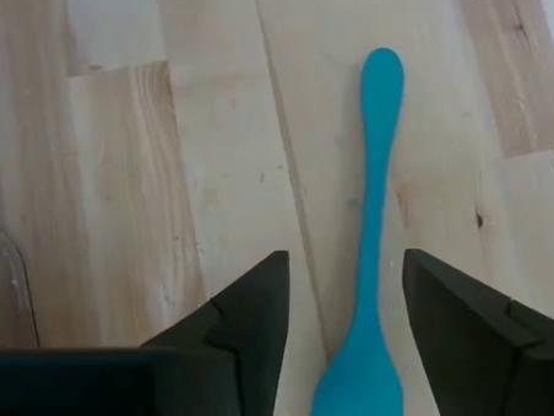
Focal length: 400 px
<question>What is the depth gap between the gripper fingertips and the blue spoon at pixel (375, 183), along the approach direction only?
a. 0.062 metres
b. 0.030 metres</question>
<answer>a.</answer>
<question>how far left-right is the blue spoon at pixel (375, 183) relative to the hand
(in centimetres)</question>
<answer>1.4 centimetres to the right</answer>
